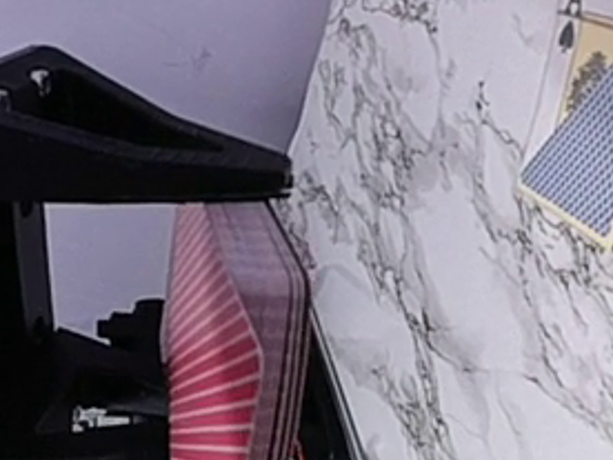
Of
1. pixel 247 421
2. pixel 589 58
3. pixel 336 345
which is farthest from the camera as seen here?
pixel 336 345

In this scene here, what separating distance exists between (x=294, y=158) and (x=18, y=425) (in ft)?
1.527

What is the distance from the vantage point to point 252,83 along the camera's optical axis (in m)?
0.657

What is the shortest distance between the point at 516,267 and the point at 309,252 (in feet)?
0.892

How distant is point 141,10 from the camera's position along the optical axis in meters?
0.594

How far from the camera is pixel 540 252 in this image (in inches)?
11.88

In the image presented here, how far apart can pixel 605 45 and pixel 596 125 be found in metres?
0.027

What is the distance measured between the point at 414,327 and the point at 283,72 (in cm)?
32.5

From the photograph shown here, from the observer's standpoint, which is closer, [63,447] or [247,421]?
[247,421]

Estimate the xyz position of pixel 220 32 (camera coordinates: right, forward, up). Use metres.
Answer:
(-0.070, 0.622, 0.165)

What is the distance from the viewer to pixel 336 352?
0.505m

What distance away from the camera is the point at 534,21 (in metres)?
0.316

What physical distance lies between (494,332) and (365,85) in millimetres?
221

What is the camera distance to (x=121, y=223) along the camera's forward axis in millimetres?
711

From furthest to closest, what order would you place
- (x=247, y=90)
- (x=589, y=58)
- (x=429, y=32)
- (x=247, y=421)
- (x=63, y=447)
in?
(x=247, y=90), (x=429, y=32), (x=589, y=58), (x=63, y=447), (x=247, y=421)

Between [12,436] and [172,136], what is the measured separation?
0.084 metres

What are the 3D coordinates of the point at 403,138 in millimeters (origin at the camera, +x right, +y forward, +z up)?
(55, 435, 52)

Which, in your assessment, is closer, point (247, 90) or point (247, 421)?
point (247, 421)

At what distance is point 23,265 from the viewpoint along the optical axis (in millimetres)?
197

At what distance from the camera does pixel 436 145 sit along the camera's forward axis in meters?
0.398

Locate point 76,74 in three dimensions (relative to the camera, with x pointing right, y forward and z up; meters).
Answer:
(-0.056, 0.177, 0.038)

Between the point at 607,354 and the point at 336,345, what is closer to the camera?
the point at 607,354

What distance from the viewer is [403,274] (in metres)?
0.421
